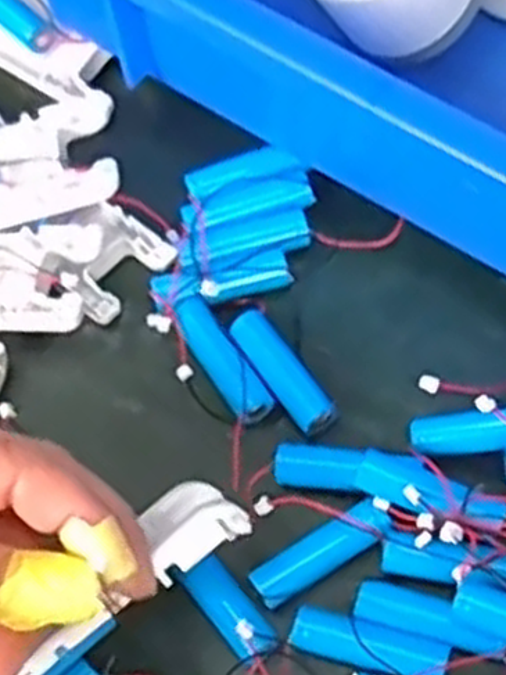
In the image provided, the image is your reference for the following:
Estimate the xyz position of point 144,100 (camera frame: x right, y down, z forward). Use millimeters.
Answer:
(-44, -98, 447)

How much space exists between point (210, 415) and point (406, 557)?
9.1 cm

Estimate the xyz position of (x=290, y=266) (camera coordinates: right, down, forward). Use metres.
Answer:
(0.015, -0.026, 0.382)

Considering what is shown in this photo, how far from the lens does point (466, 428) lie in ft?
1.073

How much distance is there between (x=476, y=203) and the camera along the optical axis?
370 millimetres

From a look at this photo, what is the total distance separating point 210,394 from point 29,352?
2.90 inches

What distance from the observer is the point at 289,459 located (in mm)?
334

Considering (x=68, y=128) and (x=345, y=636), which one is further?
(x=68, y=128)

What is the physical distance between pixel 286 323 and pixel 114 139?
0.378ft

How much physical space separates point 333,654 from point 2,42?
0.305 metres

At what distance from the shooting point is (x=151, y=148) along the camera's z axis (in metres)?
0.440

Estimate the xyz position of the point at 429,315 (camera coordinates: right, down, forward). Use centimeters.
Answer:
(6.7, -0.8, 37.6)

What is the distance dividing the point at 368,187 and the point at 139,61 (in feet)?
0.317

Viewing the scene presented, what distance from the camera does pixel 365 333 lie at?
0.373 meters

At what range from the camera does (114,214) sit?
403 mm

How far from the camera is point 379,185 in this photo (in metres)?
0.389

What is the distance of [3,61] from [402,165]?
184mm

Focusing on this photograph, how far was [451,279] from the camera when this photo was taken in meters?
0.382

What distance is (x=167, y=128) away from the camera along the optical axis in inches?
17.55

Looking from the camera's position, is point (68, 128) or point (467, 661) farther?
point (68, 128)
